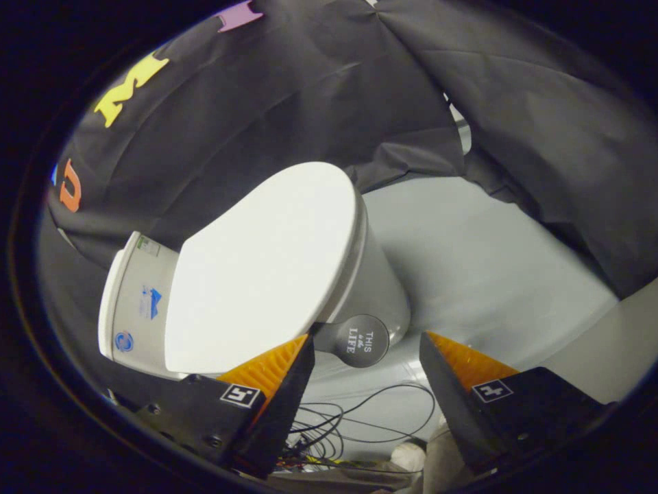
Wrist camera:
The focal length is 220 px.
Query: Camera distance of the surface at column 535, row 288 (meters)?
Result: 0.315 m
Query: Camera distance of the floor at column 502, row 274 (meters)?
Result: 0.388 m
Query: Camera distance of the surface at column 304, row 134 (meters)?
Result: 0.808 m
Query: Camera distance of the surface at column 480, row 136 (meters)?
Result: 0.410 m
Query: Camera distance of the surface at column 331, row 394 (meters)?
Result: 0.425 m
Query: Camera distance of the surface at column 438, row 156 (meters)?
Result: 0.725 m
